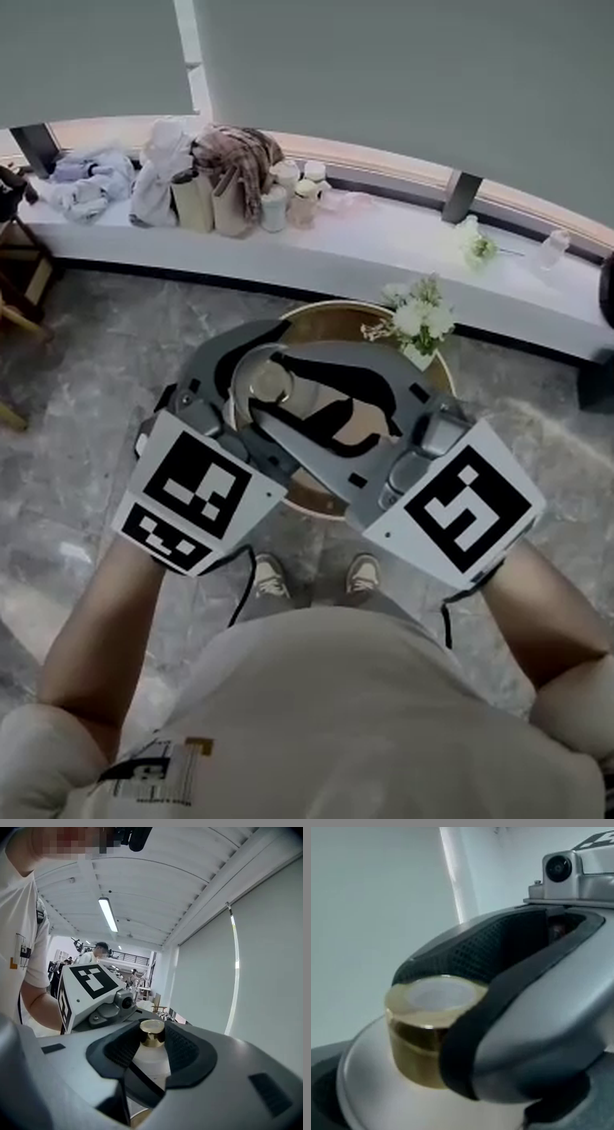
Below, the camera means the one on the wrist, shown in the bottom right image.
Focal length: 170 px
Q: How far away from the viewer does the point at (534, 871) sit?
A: About 1.932 metres
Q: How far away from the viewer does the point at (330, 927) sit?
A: About 0.739 metres
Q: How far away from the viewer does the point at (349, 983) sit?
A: About 0.861 metres
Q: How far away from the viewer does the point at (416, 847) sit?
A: About 1.128 metres
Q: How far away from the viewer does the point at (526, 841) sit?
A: About 1.819 metres
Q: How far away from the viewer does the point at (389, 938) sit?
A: About 1.043 metres
